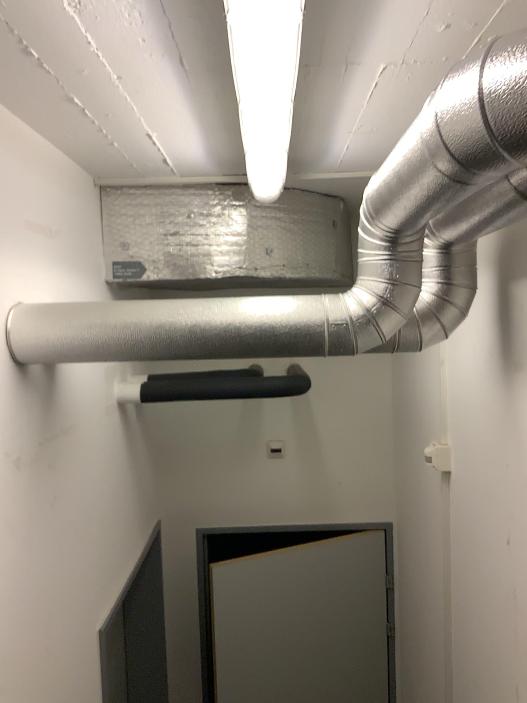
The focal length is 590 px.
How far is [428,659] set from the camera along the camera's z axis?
8.07 feet

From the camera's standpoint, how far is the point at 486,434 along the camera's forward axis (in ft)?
5.55

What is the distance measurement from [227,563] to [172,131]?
1909mm

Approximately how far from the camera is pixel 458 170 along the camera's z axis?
0.75 metres

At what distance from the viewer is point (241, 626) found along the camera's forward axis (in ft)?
8.80

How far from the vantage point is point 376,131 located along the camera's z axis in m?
1.55

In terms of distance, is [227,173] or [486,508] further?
[227,173]

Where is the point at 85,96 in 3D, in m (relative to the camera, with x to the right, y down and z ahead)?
(-0.39, -0.54, 1.28)

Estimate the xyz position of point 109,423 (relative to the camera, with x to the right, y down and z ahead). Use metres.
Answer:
(-0.55, 0.29, 2.13)

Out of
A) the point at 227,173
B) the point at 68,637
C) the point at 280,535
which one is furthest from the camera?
the point at 280,535

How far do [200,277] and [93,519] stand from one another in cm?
89

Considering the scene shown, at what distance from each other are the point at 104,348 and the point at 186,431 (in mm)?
1669

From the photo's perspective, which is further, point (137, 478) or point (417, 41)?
point (137, 478)

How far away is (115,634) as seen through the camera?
2.72 m

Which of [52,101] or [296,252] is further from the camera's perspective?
[296,252]

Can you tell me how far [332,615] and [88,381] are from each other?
1807 mm

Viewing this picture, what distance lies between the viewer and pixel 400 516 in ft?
9.44

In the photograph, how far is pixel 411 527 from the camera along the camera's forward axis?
8.83 ft

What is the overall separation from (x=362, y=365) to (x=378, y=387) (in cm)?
14

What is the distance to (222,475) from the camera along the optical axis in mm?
2984

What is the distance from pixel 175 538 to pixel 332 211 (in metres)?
1.78

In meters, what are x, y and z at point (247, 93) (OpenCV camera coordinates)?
(-0.03, -0.43, 1.01)

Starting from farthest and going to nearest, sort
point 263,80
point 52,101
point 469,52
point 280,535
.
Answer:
point 280,535 → point 52,101 → point 469,52 → point 263,80
